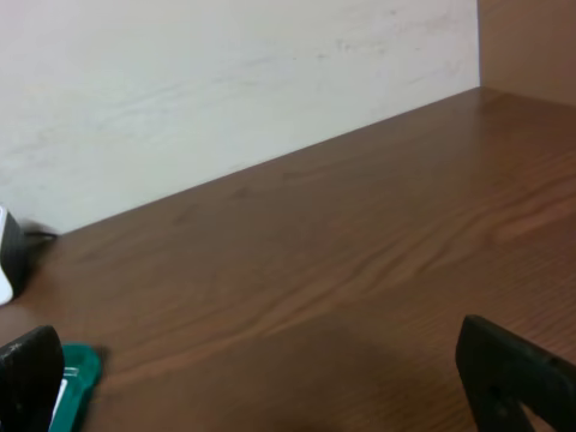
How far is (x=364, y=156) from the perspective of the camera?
1.825ft

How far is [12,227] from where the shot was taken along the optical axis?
485 millimetres

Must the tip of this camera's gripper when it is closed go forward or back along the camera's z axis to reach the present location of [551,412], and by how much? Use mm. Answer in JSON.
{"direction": "back", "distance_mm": 22}

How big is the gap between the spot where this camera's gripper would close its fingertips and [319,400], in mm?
193

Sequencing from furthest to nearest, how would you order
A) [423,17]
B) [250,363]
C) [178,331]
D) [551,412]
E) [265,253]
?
[423,17] > [265,253] > [178,331] > [250,363] > [551,412]

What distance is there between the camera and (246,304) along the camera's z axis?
1.171ft

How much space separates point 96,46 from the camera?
1.533ft

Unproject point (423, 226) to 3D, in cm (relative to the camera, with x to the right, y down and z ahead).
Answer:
(13.1, 1.0, 39.7)

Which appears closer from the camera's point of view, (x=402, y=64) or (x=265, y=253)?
(x=265, y=253)

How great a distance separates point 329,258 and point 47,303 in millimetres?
330

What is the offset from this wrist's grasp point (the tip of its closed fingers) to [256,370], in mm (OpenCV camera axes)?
(-15, 82, 199)

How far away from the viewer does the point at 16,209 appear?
0.525m

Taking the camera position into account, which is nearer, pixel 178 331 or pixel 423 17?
pixel 178 331

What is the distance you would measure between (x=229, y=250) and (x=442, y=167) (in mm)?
271

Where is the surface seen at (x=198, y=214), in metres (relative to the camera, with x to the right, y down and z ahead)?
(-0.124, -0.003, 0.528)

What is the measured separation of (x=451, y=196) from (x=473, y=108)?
0.248 metres

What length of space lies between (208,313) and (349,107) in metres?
0.399

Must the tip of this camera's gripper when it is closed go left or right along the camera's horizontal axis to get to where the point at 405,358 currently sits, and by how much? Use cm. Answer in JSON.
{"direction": "right", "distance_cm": 8.9}

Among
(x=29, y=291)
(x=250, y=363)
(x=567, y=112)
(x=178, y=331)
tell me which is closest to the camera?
(x=250, y=363)

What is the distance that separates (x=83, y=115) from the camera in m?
0.498

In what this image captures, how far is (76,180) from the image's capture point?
0.533m

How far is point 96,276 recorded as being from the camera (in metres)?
0.455

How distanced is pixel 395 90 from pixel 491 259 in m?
0.364

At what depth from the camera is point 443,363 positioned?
26.8 cm

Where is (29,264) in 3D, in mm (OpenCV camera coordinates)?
(-363, 68, 512)

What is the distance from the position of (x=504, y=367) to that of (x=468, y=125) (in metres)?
0.544

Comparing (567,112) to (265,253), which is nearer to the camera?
(265,253)
